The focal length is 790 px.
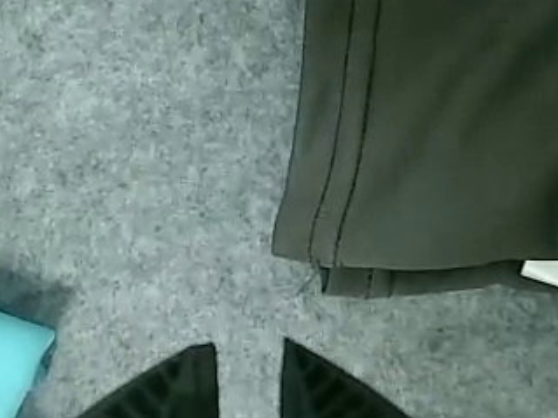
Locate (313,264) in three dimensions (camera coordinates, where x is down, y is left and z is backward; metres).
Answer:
(0.016, -0.010, -0.226)

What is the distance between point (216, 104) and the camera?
0.222m

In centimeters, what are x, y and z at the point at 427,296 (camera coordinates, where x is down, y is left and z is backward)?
(2.5, -4.3, -22.8)

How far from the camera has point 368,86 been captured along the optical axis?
8.47 inches

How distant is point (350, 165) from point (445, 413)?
79mm

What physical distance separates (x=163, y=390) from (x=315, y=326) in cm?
11.6

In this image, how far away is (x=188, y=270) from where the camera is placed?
0.228 meters

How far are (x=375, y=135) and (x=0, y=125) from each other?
0.106 meters

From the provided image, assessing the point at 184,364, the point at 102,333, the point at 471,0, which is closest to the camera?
the point at 184,364

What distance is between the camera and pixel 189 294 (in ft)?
0.752

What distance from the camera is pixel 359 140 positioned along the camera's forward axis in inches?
8.56

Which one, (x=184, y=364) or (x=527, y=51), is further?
(x=527, y=51)

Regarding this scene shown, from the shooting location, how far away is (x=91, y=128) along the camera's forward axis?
0.224m

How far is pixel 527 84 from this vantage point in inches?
8.37

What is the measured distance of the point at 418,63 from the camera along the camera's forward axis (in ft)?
0.701

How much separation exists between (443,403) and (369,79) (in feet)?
0.317

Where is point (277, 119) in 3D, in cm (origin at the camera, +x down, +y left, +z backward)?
(-2.5, 0.1, -22.2)

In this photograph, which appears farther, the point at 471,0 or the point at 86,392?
the point at 86,392

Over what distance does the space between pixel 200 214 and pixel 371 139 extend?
53 millimetres

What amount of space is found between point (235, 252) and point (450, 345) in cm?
6.8

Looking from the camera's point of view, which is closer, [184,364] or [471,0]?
[184,364]

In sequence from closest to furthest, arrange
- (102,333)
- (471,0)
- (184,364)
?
1. (184,364)
2. (471,0)
3. (102,333)

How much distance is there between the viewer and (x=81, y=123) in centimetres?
22.4
